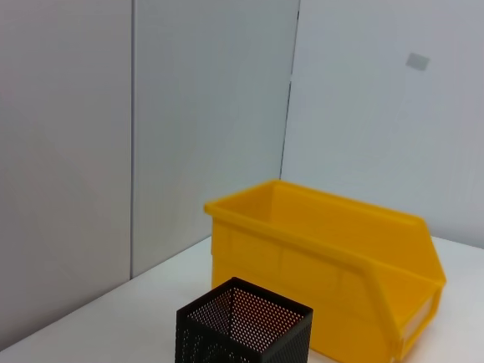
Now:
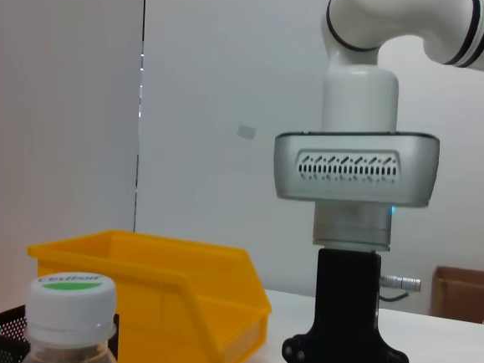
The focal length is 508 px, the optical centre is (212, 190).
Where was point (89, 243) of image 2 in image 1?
[254, 195]
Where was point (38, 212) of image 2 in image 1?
[201, 154]
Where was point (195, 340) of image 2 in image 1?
[373, 320]
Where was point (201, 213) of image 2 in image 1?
[356, 148]
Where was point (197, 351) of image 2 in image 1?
[374, 330]
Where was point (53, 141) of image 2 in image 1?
[215, 83]
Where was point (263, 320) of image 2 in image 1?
[438, 293]
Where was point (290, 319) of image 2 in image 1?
[454, 276]
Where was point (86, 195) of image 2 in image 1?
[242, 132]
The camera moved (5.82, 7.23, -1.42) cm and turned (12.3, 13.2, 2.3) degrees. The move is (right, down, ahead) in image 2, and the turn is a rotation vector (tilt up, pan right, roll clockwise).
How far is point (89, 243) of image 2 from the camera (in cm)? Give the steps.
Same point in image 1: (254, 195)
Lens distortion: small
With the camera's turn undone = (254, 195) rotated by (-12.3, -13.2, -2.3) degrees = (138, 308)
Disparity in y = 308 - 243 = 65 px
Pixels from centre = 308 - 190 = 118 px
Depth = (focal length * move down - pixels from centre * move ahead) / disparity = (508 * 7.23 - 118 * (-1.42)) / 65 = (3672.84 - (-167.56)) / 65 = 3840.4 / 65 = 59.1 cm
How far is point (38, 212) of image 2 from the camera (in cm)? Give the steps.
Same point in image 1: (201, 154)
Lens distortion: small
With the camera's turn undone = (201, 154) rotated by (-12.3, -13.2, -2.3) degrees = (81, 268)
Disparity in y = 268 - 212 = 56 px
Pixels from centre = 268 - 190 = 78 px
Depth = (focal length * move down - pixels from centre * move ahead) / disparity = (508 * 7.23 - 78 * (-1.42)) / 56 = (3672.84 - (-110.76)) / 56 = 3783.6 / 56 = 67.6 cm
